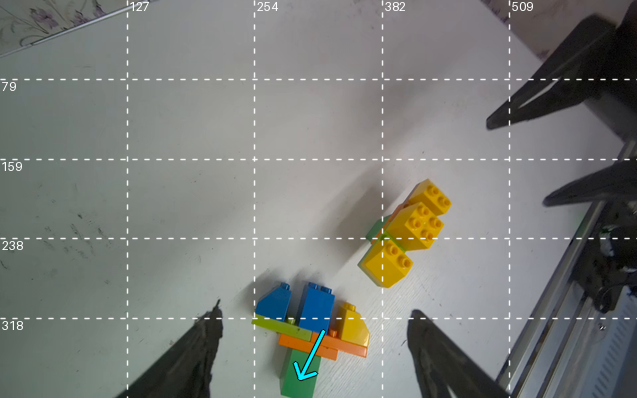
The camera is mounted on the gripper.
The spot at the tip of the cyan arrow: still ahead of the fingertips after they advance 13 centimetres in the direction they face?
nope
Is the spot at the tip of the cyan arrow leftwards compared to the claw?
yep
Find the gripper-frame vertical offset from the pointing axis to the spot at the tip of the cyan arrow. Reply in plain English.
Target offset 16.4 centimetres down.
